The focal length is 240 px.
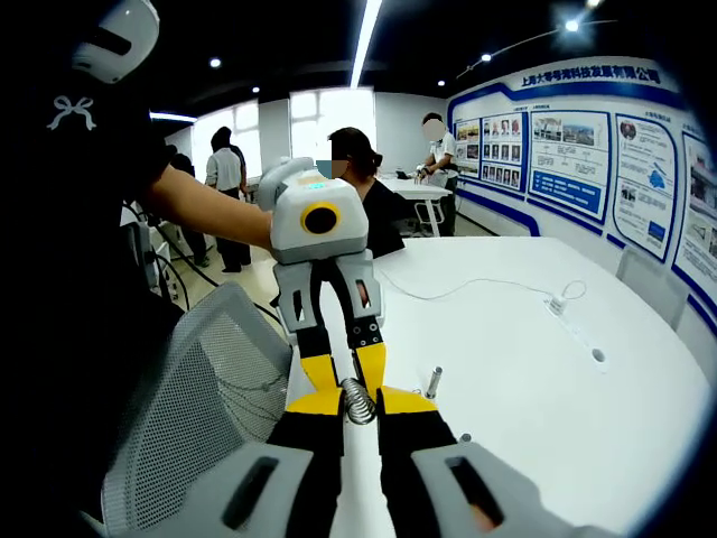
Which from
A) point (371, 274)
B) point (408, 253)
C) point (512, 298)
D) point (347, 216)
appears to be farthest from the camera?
point (408, 253)

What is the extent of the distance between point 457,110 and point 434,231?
3.077 metres

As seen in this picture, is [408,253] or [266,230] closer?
[266,230]

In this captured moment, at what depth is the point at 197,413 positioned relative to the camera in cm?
19.3

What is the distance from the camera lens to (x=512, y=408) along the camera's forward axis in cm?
25.1

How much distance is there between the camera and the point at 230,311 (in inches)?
12.00

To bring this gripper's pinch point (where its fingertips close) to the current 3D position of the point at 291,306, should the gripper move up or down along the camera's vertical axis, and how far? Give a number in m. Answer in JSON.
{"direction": "up", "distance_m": 0.040}

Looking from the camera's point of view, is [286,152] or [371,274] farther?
[286,152]

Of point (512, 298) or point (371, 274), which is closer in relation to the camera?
point (371, 274)

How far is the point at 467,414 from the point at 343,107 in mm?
4902

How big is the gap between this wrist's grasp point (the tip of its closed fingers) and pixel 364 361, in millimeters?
31

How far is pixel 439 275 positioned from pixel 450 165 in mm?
2371

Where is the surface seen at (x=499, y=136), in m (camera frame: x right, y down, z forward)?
(1.920, -1.986, 2.484)

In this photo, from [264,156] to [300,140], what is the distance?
0.783m

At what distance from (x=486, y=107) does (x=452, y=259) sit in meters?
3.480

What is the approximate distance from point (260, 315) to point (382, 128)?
464.7cm

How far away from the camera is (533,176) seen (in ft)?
6.755

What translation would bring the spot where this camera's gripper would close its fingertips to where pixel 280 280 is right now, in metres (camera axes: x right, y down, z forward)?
(-0.069, -0.059, 0.056)

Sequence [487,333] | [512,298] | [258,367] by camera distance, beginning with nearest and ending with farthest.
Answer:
1. [258,367]
2. [487,333]
3. [512,298]

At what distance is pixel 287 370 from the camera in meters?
0.376

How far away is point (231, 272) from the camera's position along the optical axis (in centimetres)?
250.7

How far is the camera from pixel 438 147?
230.6 centimetres

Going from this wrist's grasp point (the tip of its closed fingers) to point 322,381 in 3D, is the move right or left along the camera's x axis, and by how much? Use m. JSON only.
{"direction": "left", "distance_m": 0.032}

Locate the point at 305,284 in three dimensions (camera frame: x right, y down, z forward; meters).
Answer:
(-0.045, 0.005, 0.183)

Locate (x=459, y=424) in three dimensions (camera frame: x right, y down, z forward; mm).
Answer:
(128, 193, 248)

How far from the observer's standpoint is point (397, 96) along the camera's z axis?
3.620 meters

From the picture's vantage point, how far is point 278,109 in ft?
11.738
